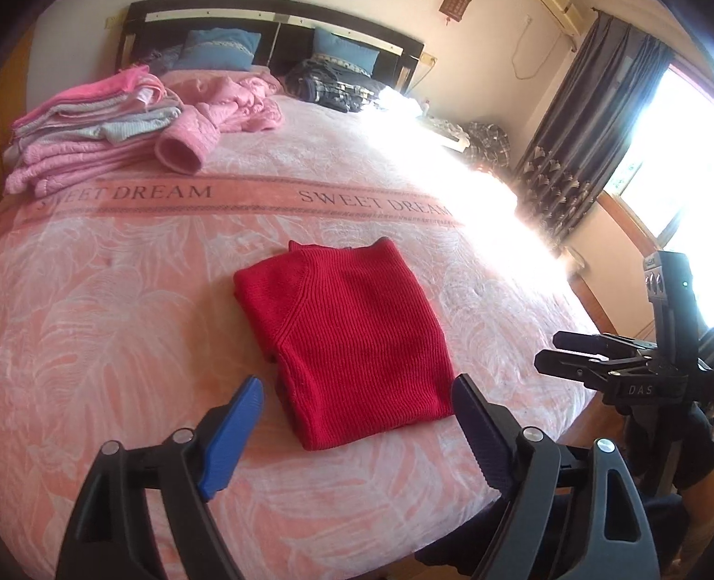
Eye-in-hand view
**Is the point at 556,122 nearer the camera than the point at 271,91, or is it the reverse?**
point at 271,91

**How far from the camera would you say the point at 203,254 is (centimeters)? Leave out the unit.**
35.0

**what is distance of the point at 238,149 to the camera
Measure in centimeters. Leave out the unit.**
58.2

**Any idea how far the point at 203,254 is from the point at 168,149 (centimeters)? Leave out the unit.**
28.5

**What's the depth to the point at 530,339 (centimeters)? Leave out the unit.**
48.0

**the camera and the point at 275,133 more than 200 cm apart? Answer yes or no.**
No.

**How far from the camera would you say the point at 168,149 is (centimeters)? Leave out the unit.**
41.4

